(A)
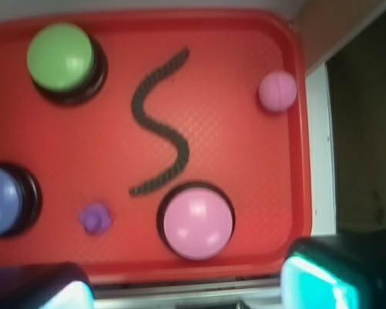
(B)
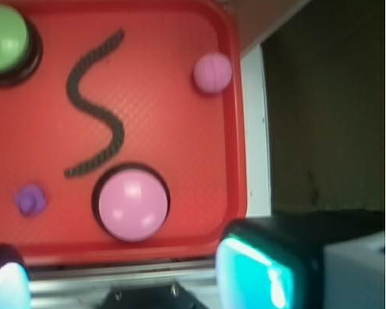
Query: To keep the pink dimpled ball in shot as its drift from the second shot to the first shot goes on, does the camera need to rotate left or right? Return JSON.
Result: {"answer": "right"}
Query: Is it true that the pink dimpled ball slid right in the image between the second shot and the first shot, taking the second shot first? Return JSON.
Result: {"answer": "yes"}
